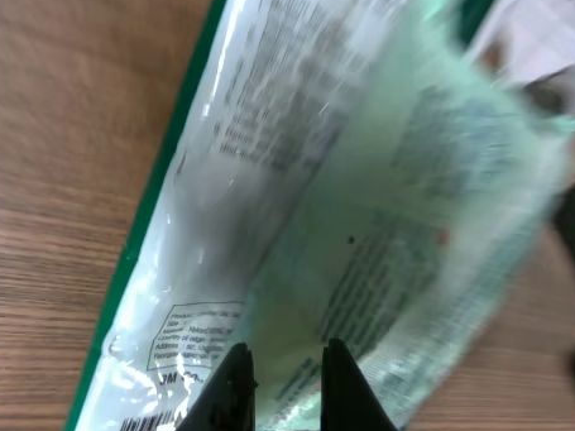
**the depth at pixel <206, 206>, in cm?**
11.4

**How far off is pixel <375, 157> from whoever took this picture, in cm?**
11.6

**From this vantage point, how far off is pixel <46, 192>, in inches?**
3.9

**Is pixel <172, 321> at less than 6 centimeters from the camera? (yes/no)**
no

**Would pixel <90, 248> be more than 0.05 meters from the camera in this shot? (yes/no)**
yes

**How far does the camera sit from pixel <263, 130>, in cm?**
11.1

